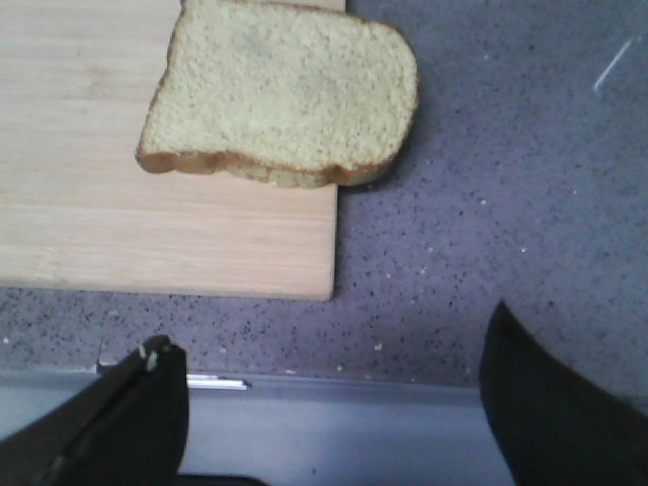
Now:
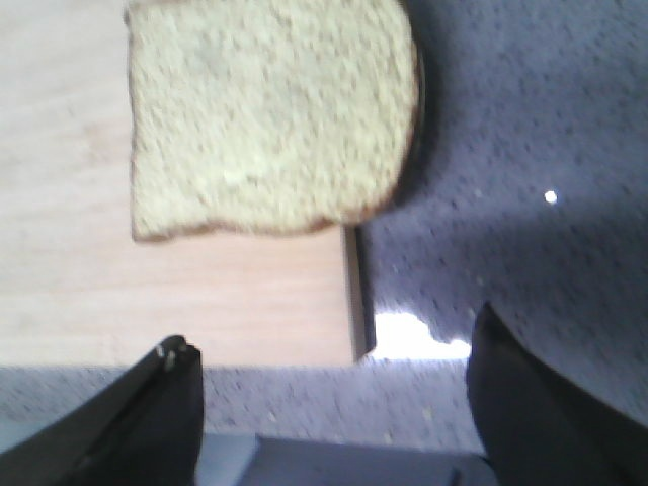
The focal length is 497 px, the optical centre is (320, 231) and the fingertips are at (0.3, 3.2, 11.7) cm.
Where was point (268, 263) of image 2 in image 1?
[264, 204]
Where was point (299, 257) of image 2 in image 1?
[294, 203]
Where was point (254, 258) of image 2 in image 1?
[250, 198]
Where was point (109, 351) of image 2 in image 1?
[48, 265]
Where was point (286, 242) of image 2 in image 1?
[284, 190]
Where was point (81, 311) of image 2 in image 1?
[25, 223]
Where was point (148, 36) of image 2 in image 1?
[199, 15]
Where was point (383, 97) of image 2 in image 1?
[393, 99]
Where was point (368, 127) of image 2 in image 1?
[379, 114]
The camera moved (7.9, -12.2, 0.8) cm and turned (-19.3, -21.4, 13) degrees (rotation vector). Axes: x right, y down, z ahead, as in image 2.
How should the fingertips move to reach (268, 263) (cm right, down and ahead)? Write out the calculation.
In image 1: (264, 204)
Lens distortion: small
Without the rotation = (264, 204) rotated by (19.3, 21.4, -13) degrees = (430, 15)
Shift in y = 15 - 263 = -248 px
Pixels from centre = 15 - 231 = -216 px
Depth = (focal length * move down - pixels from centre * move ahead) / shift = (497 * (-12.2) - (-216) * 0.8) / (-248) = (-6063.4 - (-172.8)) / (-248) = -5890.6 / (-248) = 23.8 cm
Right of the camera = (x - centre x) * depth / focal length = (268 - 320) * 23.8 / 497 = -2.5 cm
Down from the camera = (y - centre y) * depth / focal length = (263 - 231) * 23.8 / 497 = 1.5 cm
Offset = (right, down, depth) - fingertips = (-2.5, 1.5, 23.8) - (0.3, 3.2, 11.7) = (-2.8, -1.7, 12.1) cm
Between the fingers? no
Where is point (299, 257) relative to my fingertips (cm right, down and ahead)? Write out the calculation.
In image 1: (294, 203)
Lens distortion: small
Without the rotation = (294, 203) rotated by (19.3, 21.4, -13) degrees = (464, 3)
Shift in y = 3 - 257 = -254 px
Pixels from centre = 3 - 231 = -228 px
Depth = (focal length * move down - pixels from centre * move ahead) / shift = (497 * (-12.2) - (-228) * 0.8) / (-254) = (-6063.4 - (-182.4)) / (-254) = -5881 / (-254) = 23.2 cm
Right of the camera = (x - centre x) * depth / focal length = (299 - 320) * 23.2 / 497 = -1.0 cm
Down from the camera = (y - centre y) * depth / focal length = (257 - 231) * 23.2 / 497 = 1.2 cm
Offset = (right, down, depth) - fingertips = (-1.0, 1.2, 23.2) - (0.3, 3.2, 11.7) = (-1.3, -2.0, 11.5) cm
Between the fingers? no
